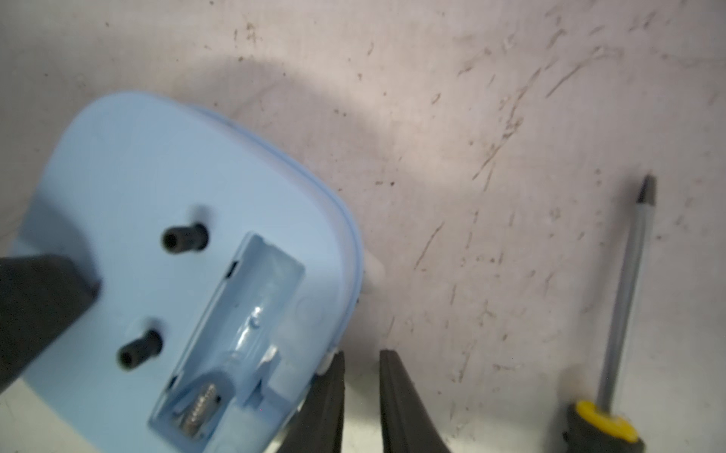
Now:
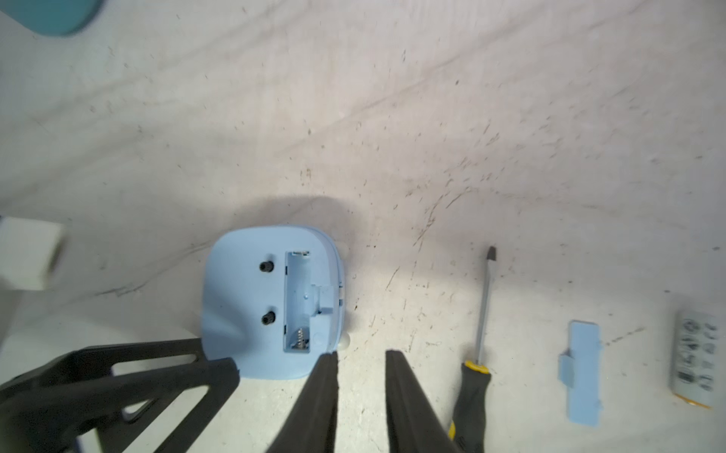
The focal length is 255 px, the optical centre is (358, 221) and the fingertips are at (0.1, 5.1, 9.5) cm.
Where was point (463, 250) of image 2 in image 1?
[578, 186]
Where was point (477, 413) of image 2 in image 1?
out of view
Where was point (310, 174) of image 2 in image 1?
[254, 35]
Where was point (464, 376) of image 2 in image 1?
[571, 434]
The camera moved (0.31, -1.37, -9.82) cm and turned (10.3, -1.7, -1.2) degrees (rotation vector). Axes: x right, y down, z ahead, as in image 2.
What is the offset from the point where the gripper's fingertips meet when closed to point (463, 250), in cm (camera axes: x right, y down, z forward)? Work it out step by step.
Same point in image 1: (578, 186)
Lens distortion: small
Corrected for the turn = (578, 186) rotated by (-10.3, 1.7, 1.2) degrees = (590, 237)
Parallax in x = 590 - 463 = 127 px
Pixels from centre = 590 - 358 = 232 px
Depth = (focal length × move right - pixels from centre × move ahead) / parallax = (255 × 0.31 - 232 × (-9.82)) / 127 = (79.05 - (-2278.24)) / 127 = 2357.29 / 127 = 18.6 cm
Right of the camera = (x - centre x) × depth / focal length = (463 - 358) × 18.6 / 255 = 7.7 cm
Down from the camera = (y - centre y) × depth / focal length = (250 - 221) × 18.6 / 255 = 2.1 cm
Offset = (right, down, depth) - fingertips = (7.7, 2.1, 18.6) - (0.1, 5.1, 9.5) = (7.6, -3.0, 9.1) cm
If I closed now, would that point be between the fingertips? no
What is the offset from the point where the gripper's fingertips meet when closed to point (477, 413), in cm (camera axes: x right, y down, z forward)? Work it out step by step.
Same point in image 1: out of view, so can't triangulate
Depth by eye ≈ 15.5 cm
Right of the camera ≈ 7.2 cm
Down from the camera ≈ 10.9 cm
Offset = (right, down, depth) - fingertips = (7.2, 10.9, 15.5) - (0.1, 5.1, 9.5) = (7.1, 5.8, 6.0) cm
If I closed now, would that point be between the fingertips? no
